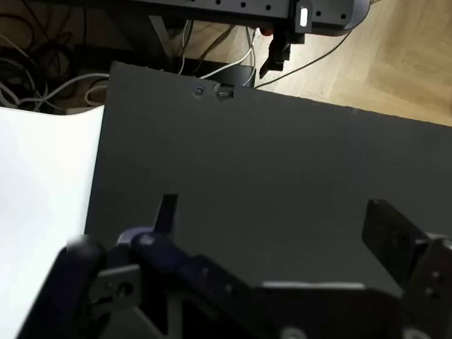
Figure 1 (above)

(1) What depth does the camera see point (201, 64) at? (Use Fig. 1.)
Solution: 1.201 meters
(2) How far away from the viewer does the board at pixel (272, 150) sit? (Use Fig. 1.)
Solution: 0.450 meters
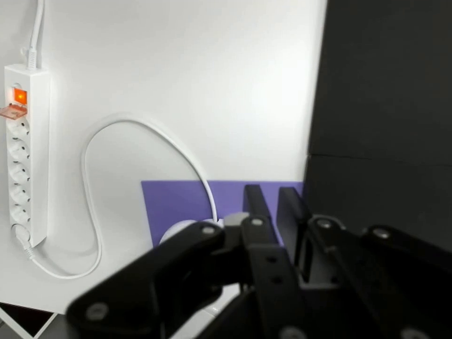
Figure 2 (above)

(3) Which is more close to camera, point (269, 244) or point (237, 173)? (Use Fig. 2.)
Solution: point (269, 244)
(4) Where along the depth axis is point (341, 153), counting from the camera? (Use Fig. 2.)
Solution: 0.471 meters
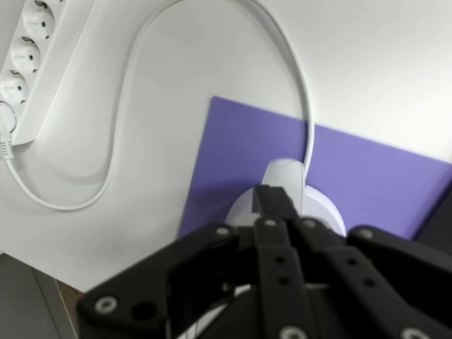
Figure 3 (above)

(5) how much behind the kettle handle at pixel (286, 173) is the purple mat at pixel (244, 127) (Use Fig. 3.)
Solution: 0.117 meters
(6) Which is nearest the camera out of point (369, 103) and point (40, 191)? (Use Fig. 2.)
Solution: point (369, 103)
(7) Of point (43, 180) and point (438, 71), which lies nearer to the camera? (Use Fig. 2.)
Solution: point (438, 71)
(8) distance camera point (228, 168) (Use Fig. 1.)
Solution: 0.449 meters
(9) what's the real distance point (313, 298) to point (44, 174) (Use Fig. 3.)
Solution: 0.455 meters
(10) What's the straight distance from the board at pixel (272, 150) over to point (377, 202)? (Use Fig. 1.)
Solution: 0.297 meters
